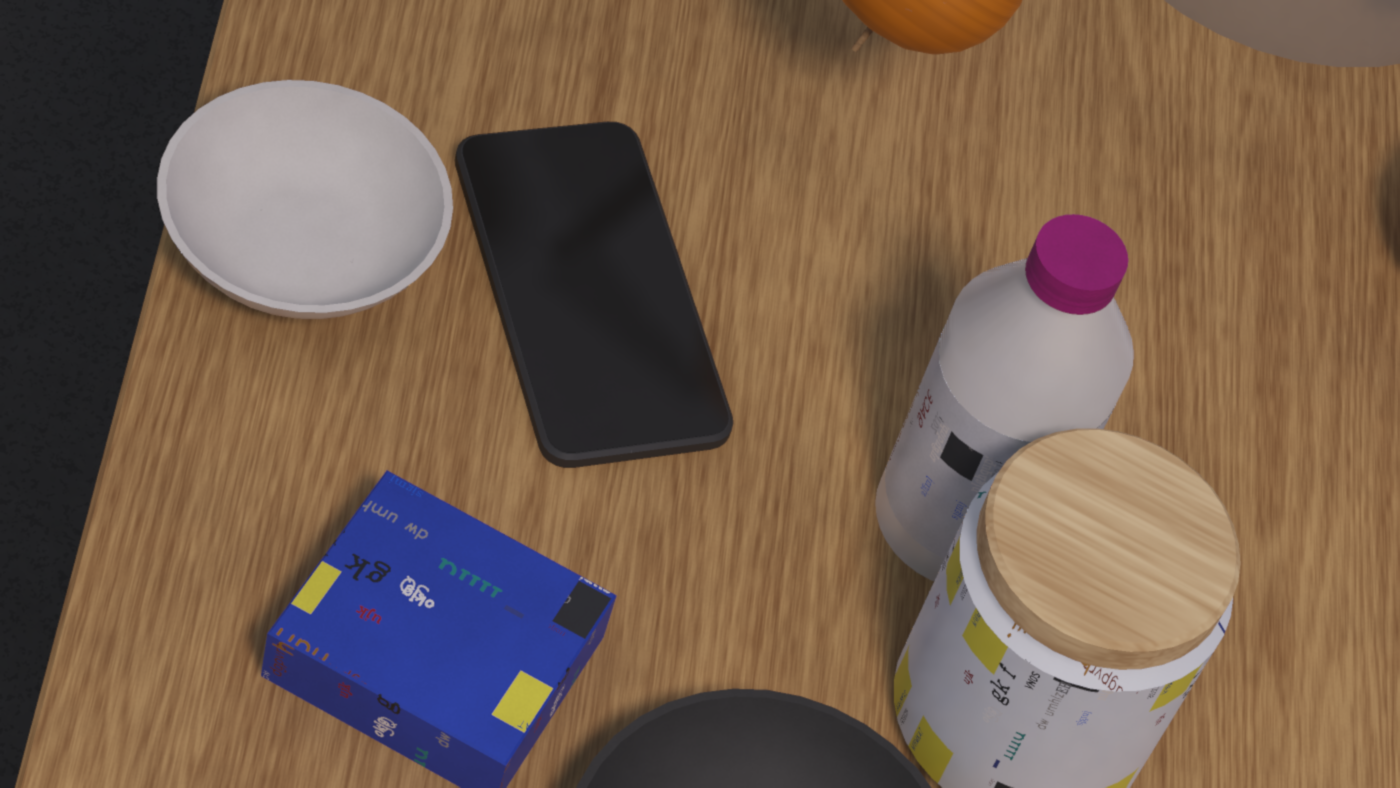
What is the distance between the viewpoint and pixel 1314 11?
1.28 m

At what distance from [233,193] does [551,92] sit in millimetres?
133

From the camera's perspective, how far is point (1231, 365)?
1.21 meters

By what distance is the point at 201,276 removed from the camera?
1144mm

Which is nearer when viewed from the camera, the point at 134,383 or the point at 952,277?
the point at 134,383

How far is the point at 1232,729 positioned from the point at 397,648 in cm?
29.1

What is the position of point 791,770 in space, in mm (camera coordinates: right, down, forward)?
(30, 123, 1060)

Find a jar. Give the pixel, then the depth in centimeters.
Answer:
(1068, 617), 98.9 centimeters

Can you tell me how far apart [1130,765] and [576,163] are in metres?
0.31

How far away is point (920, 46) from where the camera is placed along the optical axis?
3.655 feet

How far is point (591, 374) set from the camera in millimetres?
1141

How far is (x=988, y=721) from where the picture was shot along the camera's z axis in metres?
1.03

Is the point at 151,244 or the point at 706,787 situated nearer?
the point at 706,787

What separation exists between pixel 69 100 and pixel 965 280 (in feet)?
2.95

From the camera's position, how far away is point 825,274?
3.927ft

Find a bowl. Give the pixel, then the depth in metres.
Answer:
[304,198], 1.167 metres

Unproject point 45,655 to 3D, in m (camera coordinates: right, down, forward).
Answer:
(-0.350, 0.140, 1.741)

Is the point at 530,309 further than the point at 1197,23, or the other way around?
the point at 1197,23

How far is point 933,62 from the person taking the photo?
1.27m
